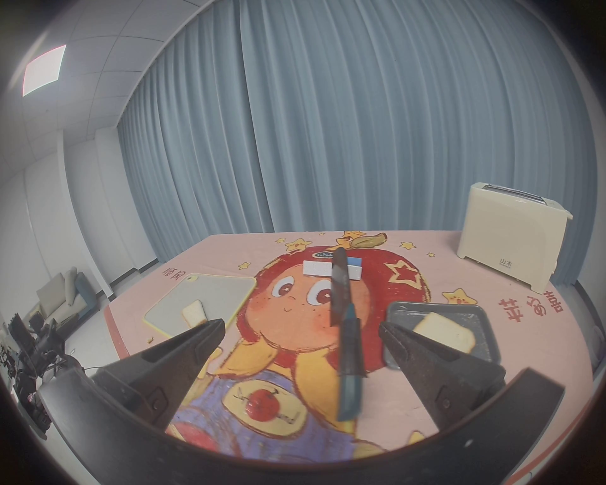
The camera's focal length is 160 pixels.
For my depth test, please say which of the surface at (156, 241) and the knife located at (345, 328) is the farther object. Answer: surface at (156, 241)
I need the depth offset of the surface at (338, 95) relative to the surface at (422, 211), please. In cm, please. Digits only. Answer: -12.6
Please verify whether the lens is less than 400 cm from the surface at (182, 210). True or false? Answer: True
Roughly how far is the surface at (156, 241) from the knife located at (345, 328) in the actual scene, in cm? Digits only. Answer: 336.6
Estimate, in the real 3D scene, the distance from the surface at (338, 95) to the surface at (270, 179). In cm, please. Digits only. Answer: 65.8
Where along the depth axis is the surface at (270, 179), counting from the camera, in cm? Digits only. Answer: 103.1
